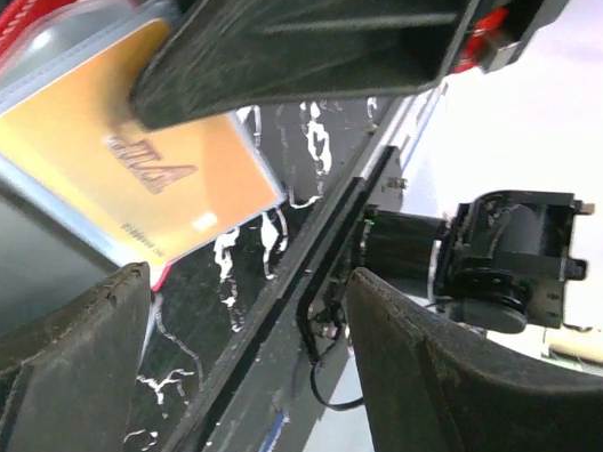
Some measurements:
Q: I want to know how far the point at (311,433) is from the camera. (Unit: m)
A: 0.38 m.
Q: What's the depth of the point at (112,261) in this frame (m)?
A: 0.15 m.
Q: Tell me if the point at (77,369) is farther away than the point at (496,223).
A: No.
Q: does the point at (267,17) exceed 0.07 m in distance from the camera
A: Yes.
Q: The point at (144,442) is how far from the camera (m)?
A: 0.20 m.
